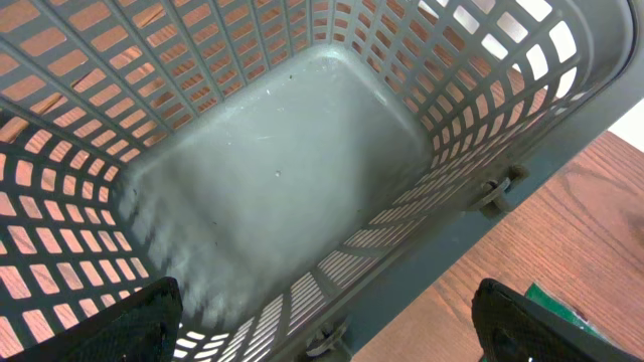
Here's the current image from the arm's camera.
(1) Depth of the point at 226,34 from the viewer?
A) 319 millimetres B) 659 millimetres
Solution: A
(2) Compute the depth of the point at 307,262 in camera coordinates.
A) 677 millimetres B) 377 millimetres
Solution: B
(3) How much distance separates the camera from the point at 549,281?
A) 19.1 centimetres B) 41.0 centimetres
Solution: B
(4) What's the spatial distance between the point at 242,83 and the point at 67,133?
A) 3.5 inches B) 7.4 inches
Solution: B
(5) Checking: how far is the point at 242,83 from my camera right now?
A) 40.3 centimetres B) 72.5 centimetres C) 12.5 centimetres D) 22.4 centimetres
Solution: A
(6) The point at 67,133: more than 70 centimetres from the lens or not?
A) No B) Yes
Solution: A
